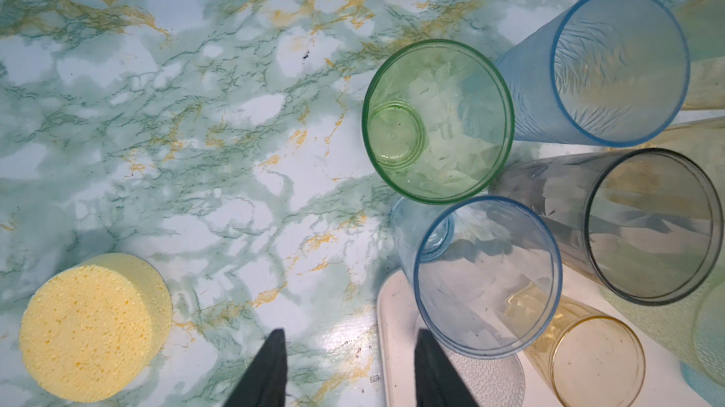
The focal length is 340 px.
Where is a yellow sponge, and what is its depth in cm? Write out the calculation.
Position in the image: (95, 322)
Edge pixels: (50, 279), (140, 370)
Span in the image = sqrt((140 - 50)^2 + (370 - 279)^2) = 128 px
True span ≈ 9.8 cm
Distance = focal length * true span / span in the image = 340 * 9.8 / 128 = 26.0 cm
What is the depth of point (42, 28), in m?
0.30
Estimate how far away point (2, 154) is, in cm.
29.8
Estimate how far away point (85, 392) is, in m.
0.27
